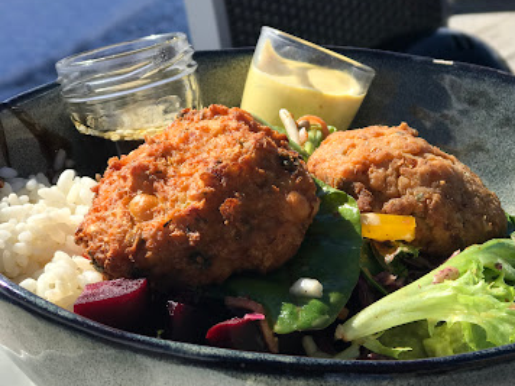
So how far is the crispy golden crust seen at (200, 201) from the salad greens seen at (473, 301)? (in centimetres)
8.3 centimetres
What's the glass jar seen at (130, 86)'s width? (in centimetres)
4.8 centimetres
Please estimate the real-world length of the crispy golden crust seen at (200, 201), taking its longest visible dimension. (in centimetres)
7.0 centimetres
